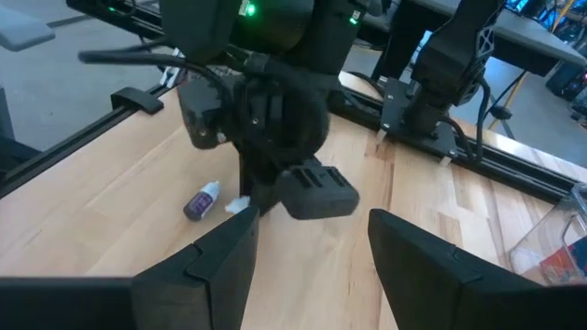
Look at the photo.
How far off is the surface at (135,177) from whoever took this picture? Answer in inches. 12 in from the camera.
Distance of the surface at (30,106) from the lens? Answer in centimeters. Somewhere near 136 cm.
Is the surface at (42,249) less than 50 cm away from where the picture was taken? yes
